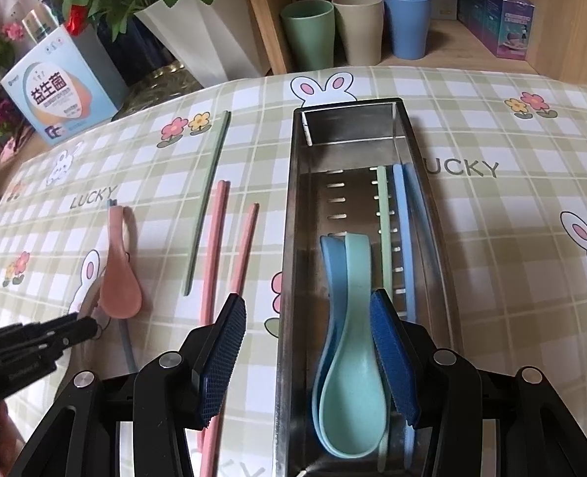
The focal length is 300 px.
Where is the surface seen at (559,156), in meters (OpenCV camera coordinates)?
(0.271, -0.081, 0.214)

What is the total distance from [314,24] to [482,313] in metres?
0.36

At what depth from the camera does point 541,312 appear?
0.15 meters

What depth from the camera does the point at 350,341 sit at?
16.4cm

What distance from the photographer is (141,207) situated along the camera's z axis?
0.29 metres

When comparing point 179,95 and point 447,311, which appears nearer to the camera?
point 447,311

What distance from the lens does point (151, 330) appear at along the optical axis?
8.53 inches

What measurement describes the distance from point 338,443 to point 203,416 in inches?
3.75

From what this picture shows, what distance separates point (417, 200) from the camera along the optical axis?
0.650 ft

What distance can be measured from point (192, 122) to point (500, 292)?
14.77 inches

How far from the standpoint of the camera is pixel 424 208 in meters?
0.18

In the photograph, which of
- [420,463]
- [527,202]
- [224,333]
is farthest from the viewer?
[527,202]

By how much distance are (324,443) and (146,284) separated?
0.19 meters

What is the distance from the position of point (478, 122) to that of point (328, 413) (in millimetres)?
298

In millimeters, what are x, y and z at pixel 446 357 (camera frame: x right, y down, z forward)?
(43, 34, 74)

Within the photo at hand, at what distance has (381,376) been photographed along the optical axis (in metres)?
0.15

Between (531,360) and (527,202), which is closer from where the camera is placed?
(531,360)

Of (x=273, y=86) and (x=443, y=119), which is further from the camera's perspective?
(x=273, y=86)

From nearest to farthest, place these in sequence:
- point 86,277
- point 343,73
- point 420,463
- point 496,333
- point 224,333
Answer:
point 224,333 → point 420,463 → point 496,333 → point 86,277 → point 343,73

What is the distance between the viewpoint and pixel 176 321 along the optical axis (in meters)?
0.22

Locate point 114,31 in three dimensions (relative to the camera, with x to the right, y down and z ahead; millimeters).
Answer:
(-239, -266, 277)

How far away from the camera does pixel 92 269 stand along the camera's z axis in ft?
0.87

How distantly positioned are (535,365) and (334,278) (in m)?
0.15
